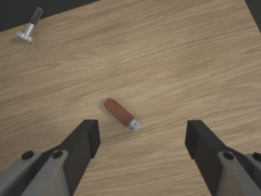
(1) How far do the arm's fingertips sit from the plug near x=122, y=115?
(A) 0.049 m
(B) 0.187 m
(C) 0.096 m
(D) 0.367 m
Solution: (A) 0.049 m
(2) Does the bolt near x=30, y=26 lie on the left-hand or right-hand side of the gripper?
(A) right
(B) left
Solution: (B) left
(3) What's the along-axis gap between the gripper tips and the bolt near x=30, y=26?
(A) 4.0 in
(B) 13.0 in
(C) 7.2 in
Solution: (A) 4.0 in
